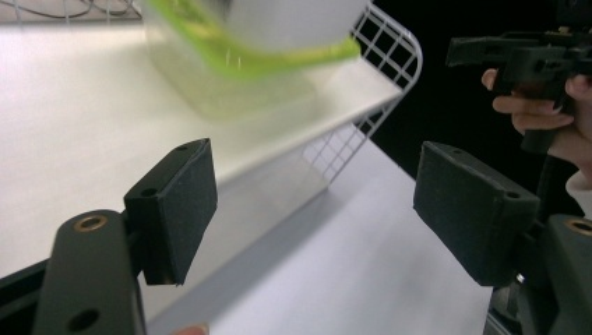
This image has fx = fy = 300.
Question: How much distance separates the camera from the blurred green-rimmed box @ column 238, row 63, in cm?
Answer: around 15.8 centimeters

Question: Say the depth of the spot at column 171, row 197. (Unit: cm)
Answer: around 7.2 centimeters

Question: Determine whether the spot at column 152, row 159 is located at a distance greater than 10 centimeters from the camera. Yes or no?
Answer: yes

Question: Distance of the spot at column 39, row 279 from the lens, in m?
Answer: around 0.061 meters

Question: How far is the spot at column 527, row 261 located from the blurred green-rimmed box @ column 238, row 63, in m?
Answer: around 0.144 meters

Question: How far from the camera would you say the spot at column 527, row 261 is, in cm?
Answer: around 7.1 centimeters

